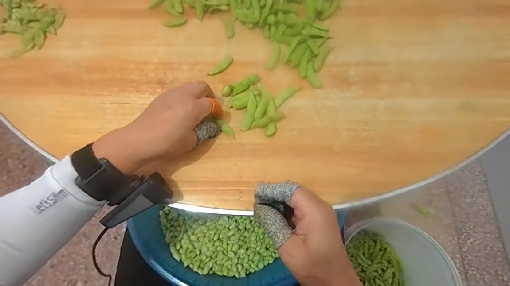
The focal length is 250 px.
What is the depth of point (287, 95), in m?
0.358
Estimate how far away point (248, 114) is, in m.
0.342
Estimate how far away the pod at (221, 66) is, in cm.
37.6
